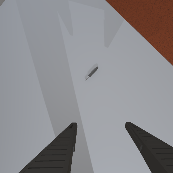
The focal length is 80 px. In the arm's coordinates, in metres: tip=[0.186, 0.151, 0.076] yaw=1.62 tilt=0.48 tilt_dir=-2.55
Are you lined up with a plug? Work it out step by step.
Plug: pixel (92, 72)
Going straight down, the gripper lands at: (103, 110)
Error right in the image ≈ -0.025 m
Error up in the image ≈ 0.094 m
Image right, in the arm's axes = (cos(yaw), sin(yaw)) = (cos(1.62), sin(1.62)) = (-0.049, 0.999)
Image up, in the arm's axes = (-sin(yaw), cos(yaw)) = (-0.999, -0.049)
Move = error right * image right + error up * image up = -0.025 * (-0.049, 0.999) + 0.094 * (-0.999, -0.049) = (-0.093, -0.030) m
New position = tip + move = (0.186, 0.151) + (-0.093, -0.030) = (0.093, 0.121) m
Distance to move = sqrt((-0.093)^2 + (-0.030)^2) = 0.098 m
Lined up (within 0.02 m)? 0.098 >= 0.02, so no
